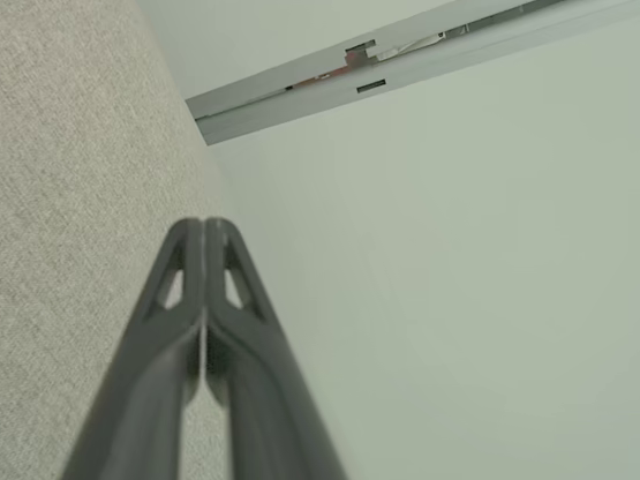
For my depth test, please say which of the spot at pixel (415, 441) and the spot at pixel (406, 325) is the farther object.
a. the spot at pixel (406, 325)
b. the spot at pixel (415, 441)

b

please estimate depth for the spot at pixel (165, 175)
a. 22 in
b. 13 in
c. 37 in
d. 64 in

b

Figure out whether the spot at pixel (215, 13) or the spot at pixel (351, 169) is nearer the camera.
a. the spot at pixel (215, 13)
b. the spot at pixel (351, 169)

a

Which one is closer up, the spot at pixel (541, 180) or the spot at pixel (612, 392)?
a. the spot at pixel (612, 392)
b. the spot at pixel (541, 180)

b

